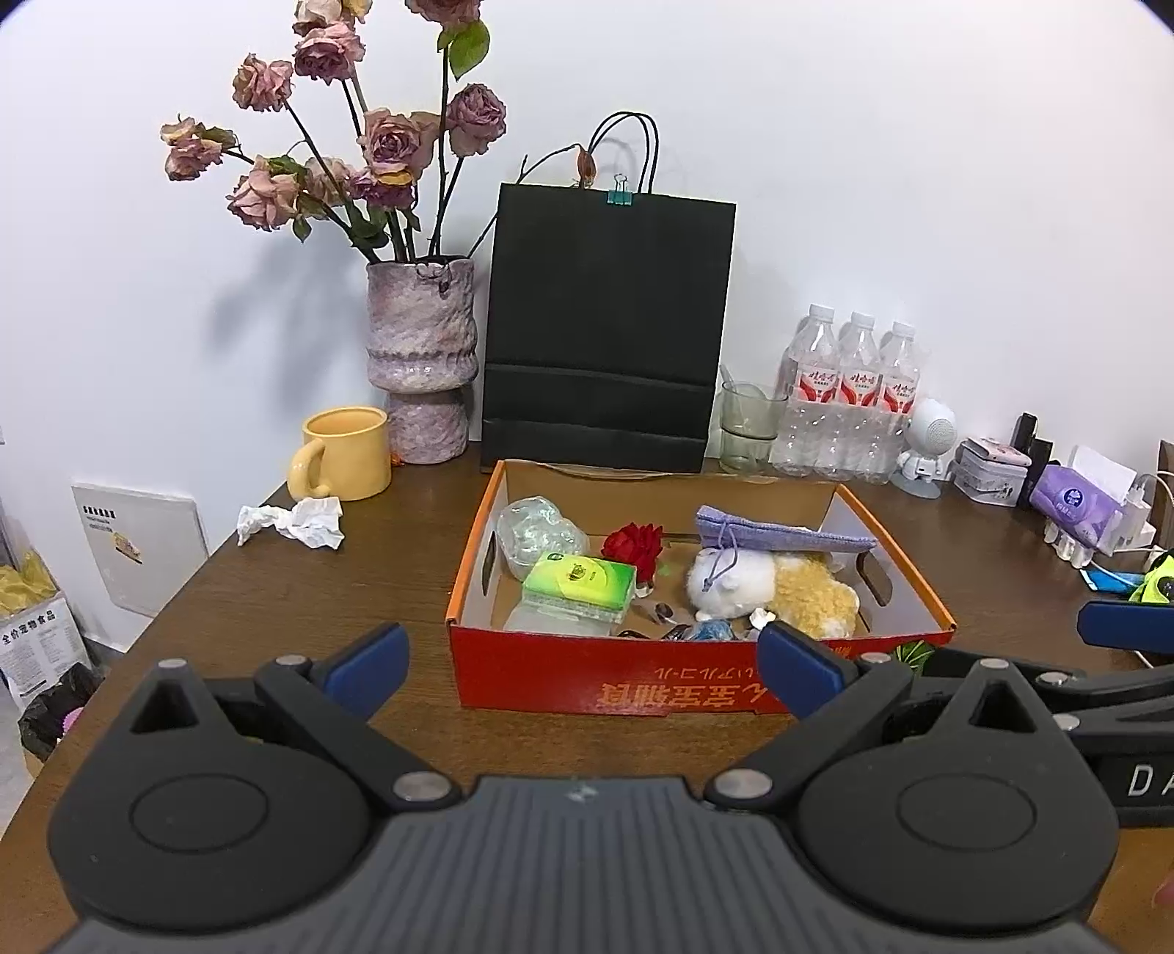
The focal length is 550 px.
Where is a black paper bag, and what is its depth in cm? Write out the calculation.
Pixel: (610, 331)
Endpoints: (486, 322), (721, 341)
Size in the image = sqrt((721 - 486)^2 + (341 - 322)^2) = 236 px
Actual size: about 25.2 cm
Distance from the camera = focal length * actual size / size in the image = 550 * 25.2 / 236 = 58.7 cm
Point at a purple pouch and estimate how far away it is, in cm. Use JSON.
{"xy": [778, 533], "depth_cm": 38.9}
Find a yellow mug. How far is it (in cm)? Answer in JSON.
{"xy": [345, 453], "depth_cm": 52.4}
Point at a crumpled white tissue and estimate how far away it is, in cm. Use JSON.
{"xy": [294, 519], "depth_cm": 47.4}
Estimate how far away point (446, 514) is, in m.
0.541
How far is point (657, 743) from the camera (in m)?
0.307
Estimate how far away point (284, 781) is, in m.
0.054
